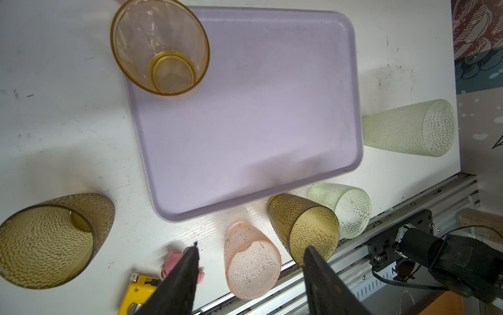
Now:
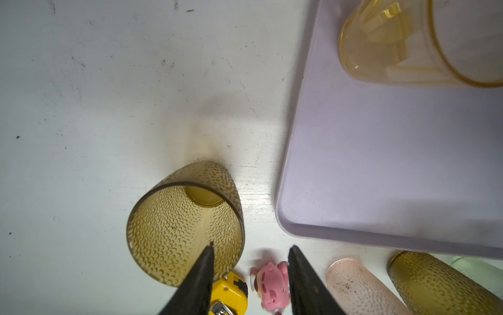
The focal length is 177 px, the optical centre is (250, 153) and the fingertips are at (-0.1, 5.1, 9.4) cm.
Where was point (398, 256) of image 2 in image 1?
[269, 204]
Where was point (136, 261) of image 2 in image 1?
[10, 281]
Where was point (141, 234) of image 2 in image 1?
[13, 262]
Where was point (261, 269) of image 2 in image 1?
[165, 262]
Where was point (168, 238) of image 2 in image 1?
[51, 262]
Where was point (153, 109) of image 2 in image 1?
[21, 172]
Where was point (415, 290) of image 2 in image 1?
[280, 227]
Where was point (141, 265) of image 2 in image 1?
[16, 283]
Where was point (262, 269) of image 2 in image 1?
[166, 262]
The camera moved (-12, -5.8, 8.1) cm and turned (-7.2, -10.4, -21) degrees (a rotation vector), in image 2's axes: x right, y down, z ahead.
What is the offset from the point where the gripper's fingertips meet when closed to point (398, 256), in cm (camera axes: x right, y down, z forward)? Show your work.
In image 1: (269, 204)
Lens distortion: small
With the camera's turn undone = (269, 204) rotated by (7.2, 10.4, 21) degrees = (285, 191)
Shift in x = 285 − 398 = -113 px
Pixels from centre = 285 − 250 = 35 px
Depth = (focal length × move right − pixels from centre × move ahead) ÷ shift = (177 × (-12) − 35 × 8.1) ÷ (-113) = (-2124 − 283.5) ÷ (-113) = -2407.5 ÷ (-113) = 21.3 cm
Right of the camera ≈ 17.9 cm
Down from the camera ≈ 11.7 cm
From the fingertips = (right, down, depth) − fingertips = (17.9, 11.7, 21.3) − (-0.1, 5.1, 9.4) = (18.0, 6.6, 11.9) cm
Between the fingers? no
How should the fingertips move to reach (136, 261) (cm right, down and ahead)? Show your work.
In image 1: (10, 281)
Lens distortion: small
With the camera's turn undone = (10, 281) rotated by (7.2, 10.4, 21) degrees = (73, 164)
Shift in y = 164 − 261 = -97 px
Pixels from centre = 164 − 153 = 11 px
Depth = (focal length × move down − pixels from centre × move ahead) ÷ shift = (177 × (-5.8) − 11 × 8.1) ÷ (-97) = (-1026.6 − 89.1) ÷ (-97) = -1115.7 ÷ (-97) = 11.5 cm
Right of the camera ≈ -7.4 cm
Down from the camera ≈ 6.6 cm
From the fingertips = (right, down, depth) − fingertips = (-7.4, 6.6, 11.5) − (-0.1, 5.1, 9.4) = (-7.3, 1.5, 2.1) cm
Between the fingers? no
